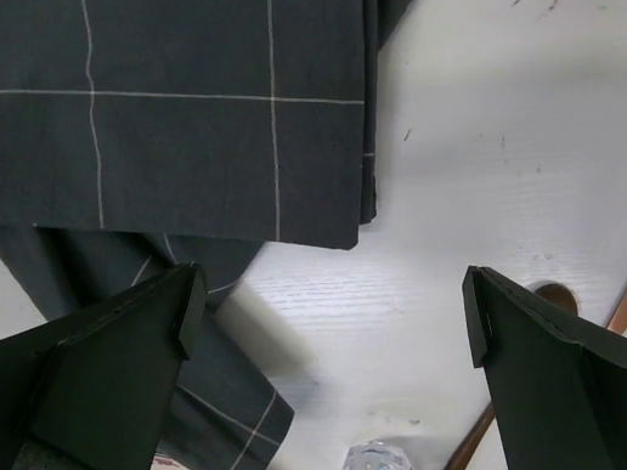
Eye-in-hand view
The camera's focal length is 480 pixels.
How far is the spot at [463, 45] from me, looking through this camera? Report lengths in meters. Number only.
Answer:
0.213
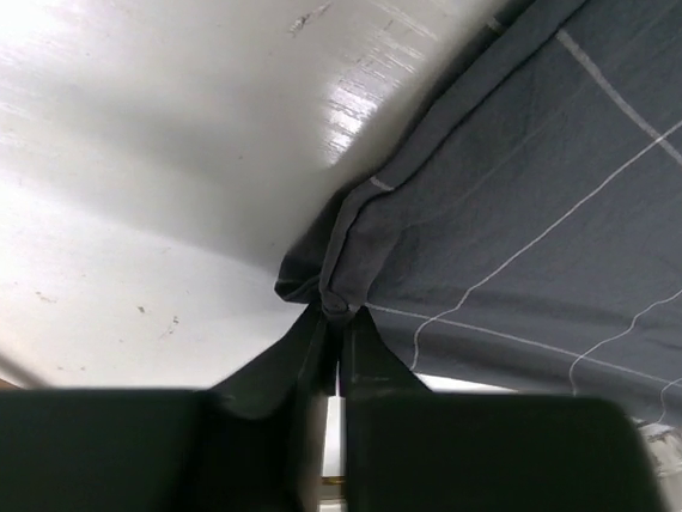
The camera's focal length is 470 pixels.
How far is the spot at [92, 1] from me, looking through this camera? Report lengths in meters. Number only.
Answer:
0.077
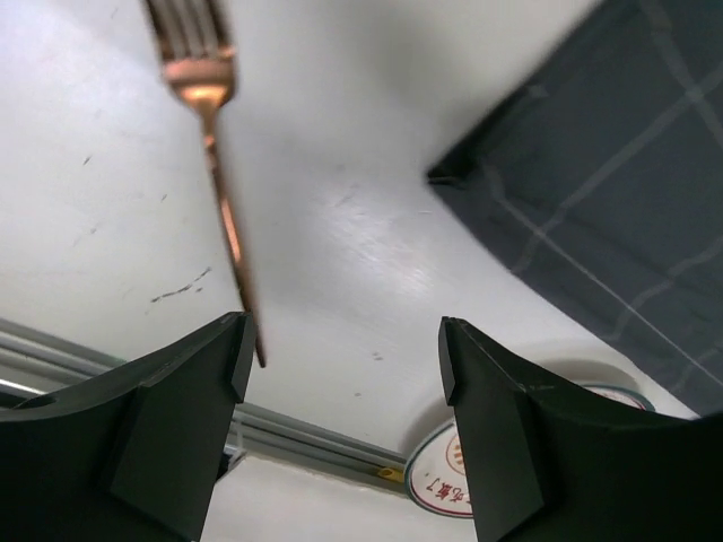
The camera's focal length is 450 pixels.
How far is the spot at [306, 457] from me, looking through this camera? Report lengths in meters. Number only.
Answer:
0.348
